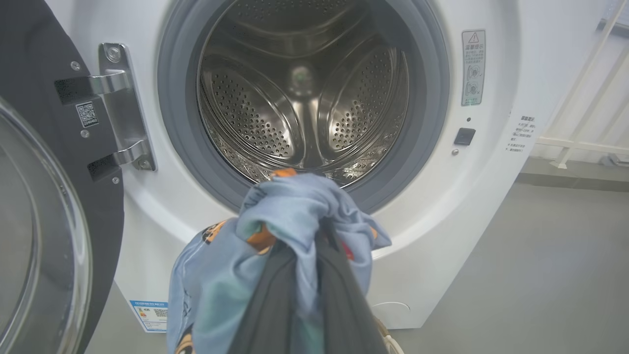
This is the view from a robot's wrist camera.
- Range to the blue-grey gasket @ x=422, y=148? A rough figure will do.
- approximately 0.31m
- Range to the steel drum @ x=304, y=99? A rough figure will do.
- approximately 0.59m
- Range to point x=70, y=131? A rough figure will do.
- approximately 0.19m
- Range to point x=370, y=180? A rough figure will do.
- approximately 0.38m
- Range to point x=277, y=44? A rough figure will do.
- approximately 0.49m
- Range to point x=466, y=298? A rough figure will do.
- approximately 0.61m
